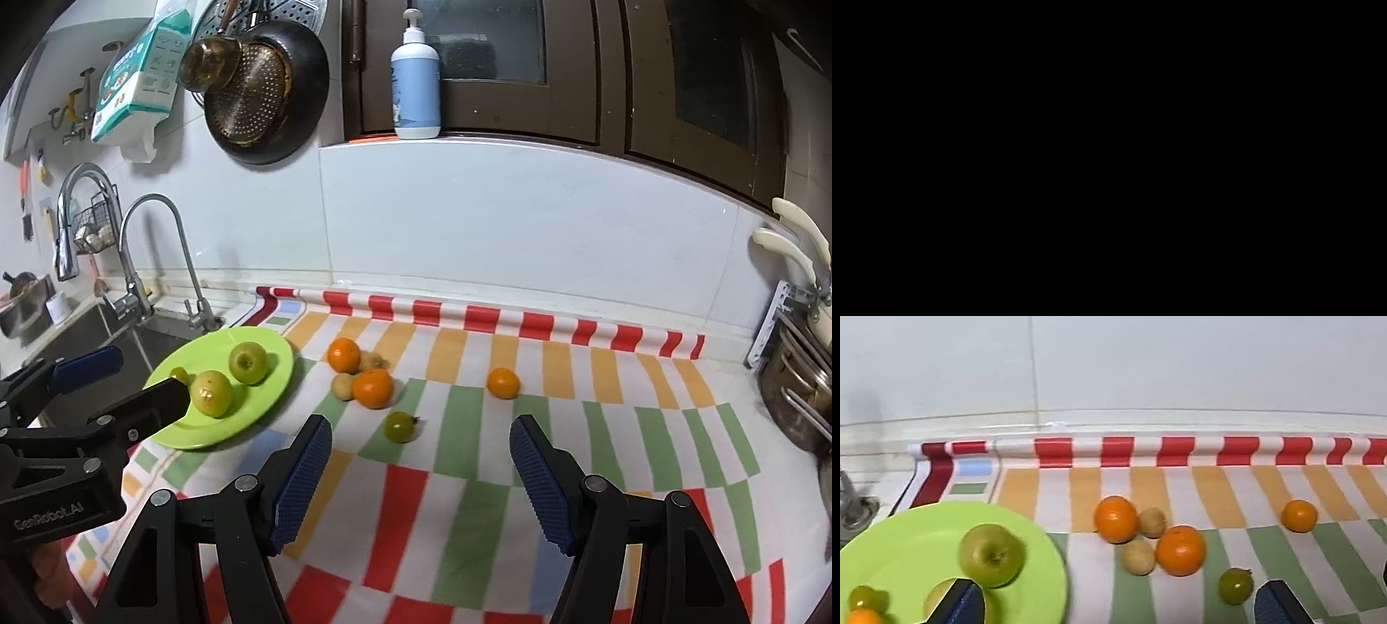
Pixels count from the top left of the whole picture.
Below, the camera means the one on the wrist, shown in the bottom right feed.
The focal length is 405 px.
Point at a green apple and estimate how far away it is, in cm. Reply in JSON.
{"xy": [991, 555], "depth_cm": 28.8}
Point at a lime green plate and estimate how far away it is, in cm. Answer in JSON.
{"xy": [1032, 609], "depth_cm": 27.9}
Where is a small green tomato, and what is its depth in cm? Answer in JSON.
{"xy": [865, 598], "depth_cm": 25.8}
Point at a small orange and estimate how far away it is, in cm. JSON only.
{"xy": [1299, 515], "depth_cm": 36.0}
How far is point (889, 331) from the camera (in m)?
0.378
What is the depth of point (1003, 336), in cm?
39.6
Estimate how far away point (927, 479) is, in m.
0.441
